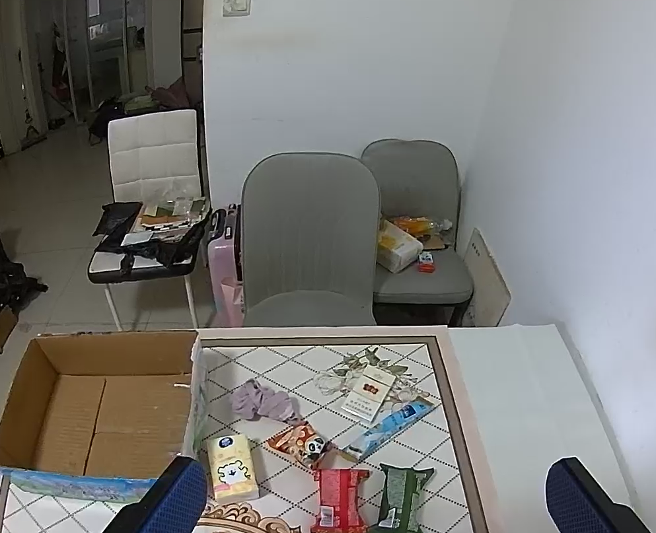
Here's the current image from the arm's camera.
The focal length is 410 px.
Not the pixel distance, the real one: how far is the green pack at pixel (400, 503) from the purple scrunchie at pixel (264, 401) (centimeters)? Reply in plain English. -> Straight-line distance, the green pack at pixel (400, 503) to the purple scrunchie at pixel (264, 401): 27.6 centimetres.
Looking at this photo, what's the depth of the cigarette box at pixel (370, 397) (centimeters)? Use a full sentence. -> The distance between the lens and the cigarette box at pixel (370, 397) is 65.2 centimetres.
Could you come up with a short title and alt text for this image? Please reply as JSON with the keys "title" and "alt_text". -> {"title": "Snacks and an Open Box on the Table", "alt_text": "An open cardboard box and several colourful packets on a table with a diamond-patterned covering, with two grey chairs and a white chair behind."}
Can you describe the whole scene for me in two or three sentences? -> A table with a white, diamond-patterned covering holds an empty open cardboard box, colourful packets, a purple cloth or hair tie and a sprig of leaves, while two dark blue gripper fingers poke in at the bottom. Behind it are two grey chairs and a white one, two of them piled with odds and ends, and a pink suitcase stands between them. A tiled floor leads off to a dimmer, cluttered area at the upper left.
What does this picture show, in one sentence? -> It shows a table with an open cardboard box and an assortment of small packaged items on it, with chairs standing behind it in a white-walled room.
